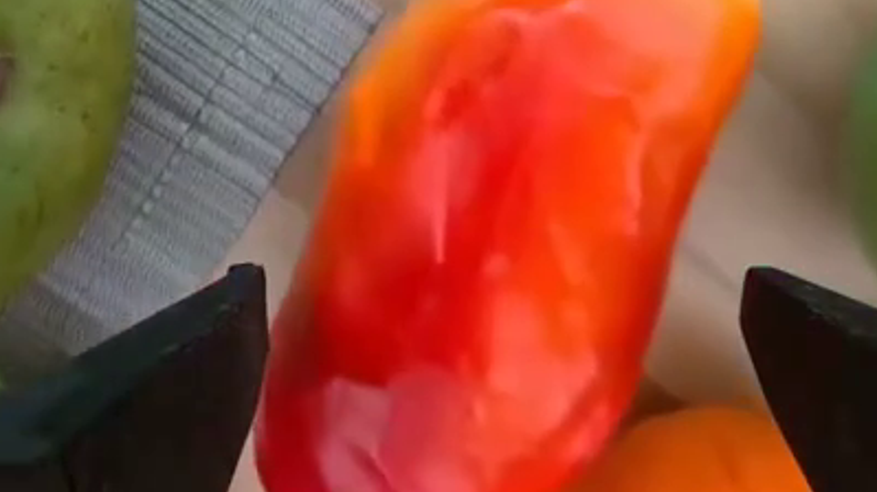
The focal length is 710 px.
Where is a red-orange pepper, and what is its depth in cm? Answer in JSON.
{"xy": [550, 86], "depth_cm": 8.6}
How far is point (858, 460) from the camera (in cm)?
8.1
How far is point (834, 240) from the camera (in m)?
0.145
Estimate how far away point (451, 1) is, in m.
0.093
